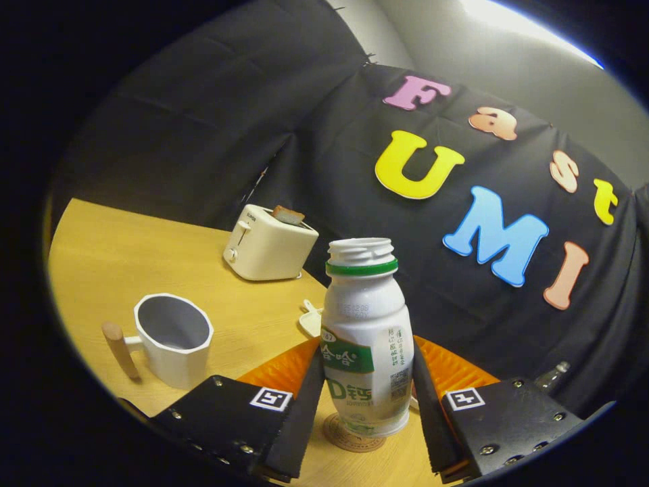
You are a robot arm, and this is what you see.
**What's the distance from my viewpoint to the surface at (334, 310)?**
105 mm.

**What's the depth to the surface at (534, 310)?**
426 mm.

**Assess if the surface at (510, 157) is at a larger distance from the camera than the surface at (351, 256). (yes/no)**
Yes.

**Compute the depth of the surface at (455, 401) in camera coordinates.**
50 mm.

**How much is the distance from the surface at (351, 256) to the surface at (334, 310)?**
32 mm.

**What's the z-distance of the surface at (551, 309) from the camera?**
388 mm.

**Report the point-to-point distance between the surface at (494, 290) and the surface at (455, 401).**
652 mm.

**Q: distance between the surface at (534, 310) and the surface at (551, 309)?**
76 mm.

